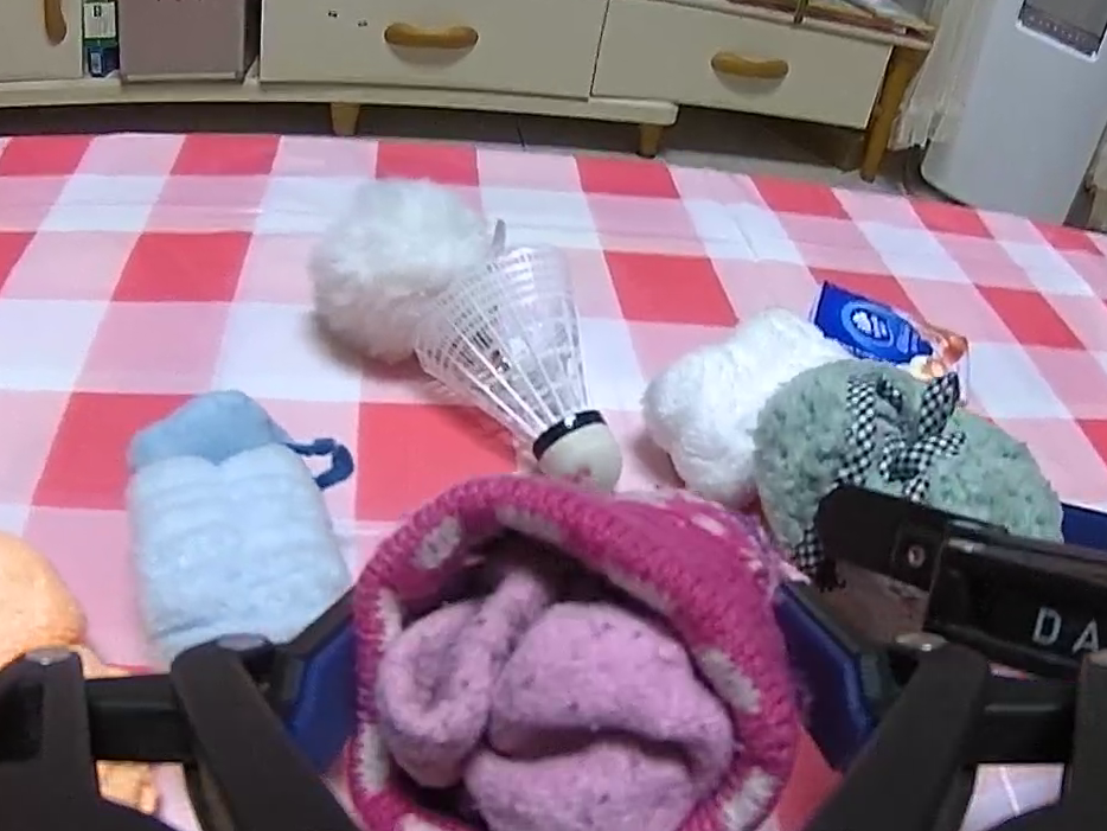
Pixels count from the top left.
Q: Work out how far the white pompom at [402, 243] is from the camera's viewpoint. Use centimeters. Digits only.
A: 28.3
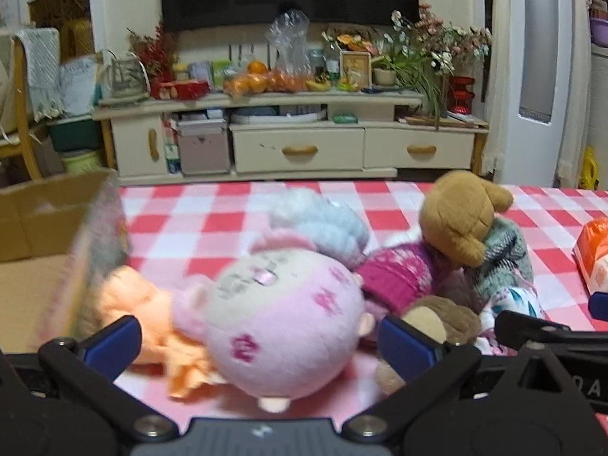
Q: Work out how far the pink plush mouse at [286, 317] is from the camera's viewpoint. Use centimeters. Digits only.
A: 19.0
